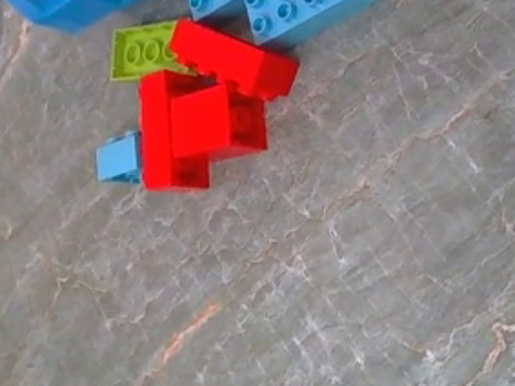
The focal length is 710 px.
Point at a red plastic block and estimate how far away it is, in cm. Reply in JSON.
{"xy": [259, 73], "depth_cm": 35.0}
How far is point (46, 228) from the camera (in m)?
0.479
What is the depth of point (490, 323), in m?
0.300
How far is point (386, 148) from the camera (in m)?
0.337
